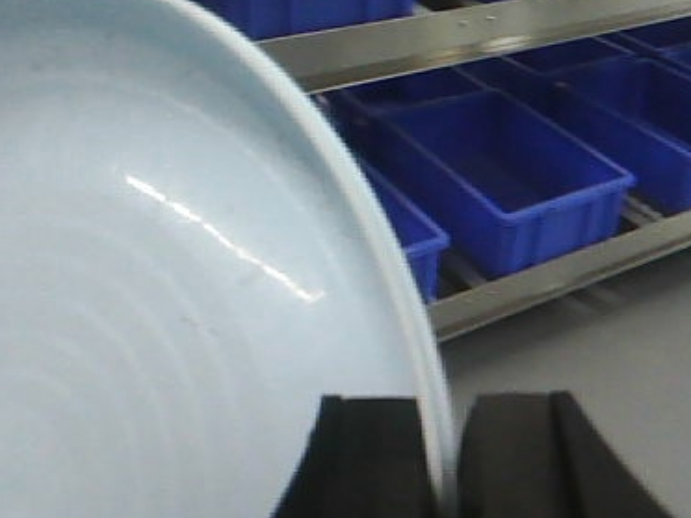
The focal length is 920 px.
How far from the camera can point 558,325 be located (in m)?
2.202

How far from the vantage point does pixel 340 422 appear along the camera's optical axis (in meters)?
0.112

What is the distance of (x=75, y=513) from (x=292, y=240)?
2.58 inches

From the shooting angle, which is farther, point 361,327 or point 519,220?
point 519,220

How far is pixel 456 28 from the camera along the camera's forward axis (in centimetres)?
131.4

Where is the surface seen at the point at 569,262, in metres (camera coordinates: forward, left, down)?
(1.658, -0.411, 0.008)

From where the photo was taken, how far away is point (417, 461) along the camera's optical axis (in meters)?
0.103

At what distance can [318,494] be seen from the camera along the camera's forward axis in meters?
0.099

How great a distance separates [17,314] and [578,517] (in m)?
0.124

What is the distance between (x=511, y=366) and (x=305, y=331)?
197.3cm

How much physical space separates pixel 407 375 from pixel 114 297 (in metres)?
0.061

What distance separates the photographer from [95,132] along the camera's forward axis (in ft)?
0.567

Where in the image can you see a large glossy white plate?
[73,411]

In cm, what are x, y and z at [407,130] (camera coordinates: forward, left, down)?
(177.9, -12.1, -25.1)

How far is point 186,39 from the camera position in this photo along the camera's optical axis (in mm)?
155

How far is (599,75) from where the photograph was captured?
2079 millimetres

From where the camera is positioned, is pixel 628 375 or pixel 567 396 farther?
pixel 628 375

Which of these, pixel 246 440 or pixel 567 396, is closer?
pixel 567 396
